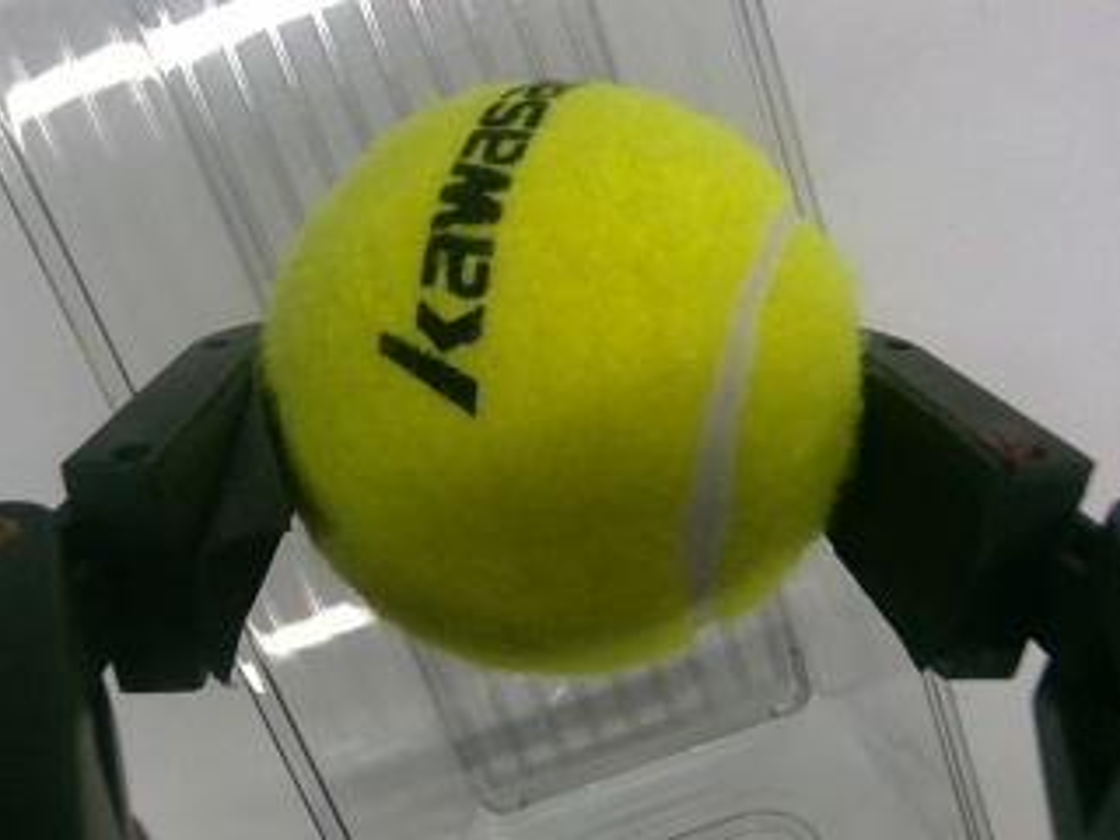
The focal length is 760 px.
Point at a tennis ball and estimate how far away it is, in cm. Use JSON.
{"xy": [561, 337], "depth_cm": 7.0}
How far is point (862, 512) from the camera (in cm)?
9.8
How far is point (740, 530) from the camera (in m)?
0.078
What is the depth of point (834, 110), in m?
0.168
